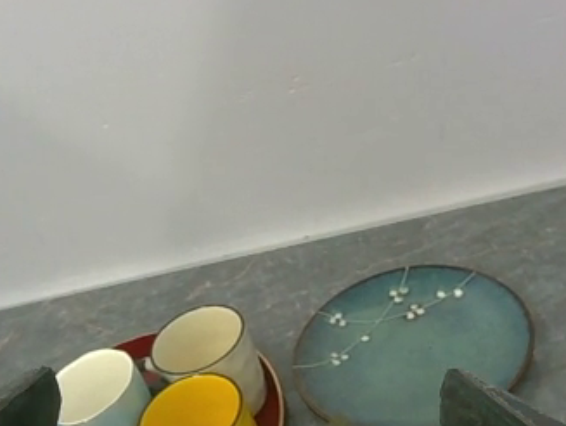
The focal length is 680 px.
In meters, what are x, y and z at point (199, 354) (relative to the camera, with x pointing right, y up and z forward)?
(-0.075, -0.127, 0.597)

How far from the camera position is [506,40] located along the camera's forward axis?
2.384 ft

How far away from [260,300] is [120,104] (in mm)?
276

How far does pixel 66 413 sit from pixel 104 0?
434mm

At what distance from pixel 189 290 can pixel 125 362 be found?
0.274 metres

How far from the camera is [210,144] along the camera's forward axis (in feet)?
2.647

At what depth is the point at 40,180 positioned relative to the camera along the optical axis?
0.846 metres

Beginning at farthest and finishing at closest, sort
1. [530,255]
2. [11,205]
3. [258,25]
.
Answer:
1. [11,205]
2. [258,25]
3. [530,255]

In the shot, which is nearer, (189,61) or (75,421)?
(75,421)

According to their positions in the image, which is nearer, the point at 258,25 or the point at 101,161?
the point at 258,25

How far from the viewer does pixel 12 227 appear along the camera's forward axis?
0.885 m

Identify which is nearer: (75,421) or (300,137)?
(75,421)

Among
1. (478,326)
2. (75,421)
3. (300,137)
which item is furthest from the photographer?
(300,137)

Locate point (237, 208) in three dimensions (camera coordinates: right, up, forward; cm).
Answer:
(-5.7, 0.4, 84.9)

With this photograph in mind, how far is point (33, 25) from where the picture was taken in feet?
2.445

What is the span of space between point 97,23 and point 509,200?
19.35 inches

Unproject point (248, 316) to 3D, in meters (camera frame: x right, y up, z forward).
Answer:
(-0.038, -0.114, 0.739)

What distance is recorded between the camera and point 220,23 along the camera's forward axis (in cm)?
73.4

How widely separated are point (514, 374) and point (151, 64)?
1.623 ft

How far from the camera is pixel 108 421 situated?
51.0cm

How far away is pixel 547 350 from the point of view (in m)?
0.577

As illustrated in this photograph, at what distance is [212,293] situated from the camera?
2.613 ft

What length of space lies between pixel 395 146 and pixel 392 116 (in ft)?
0.117
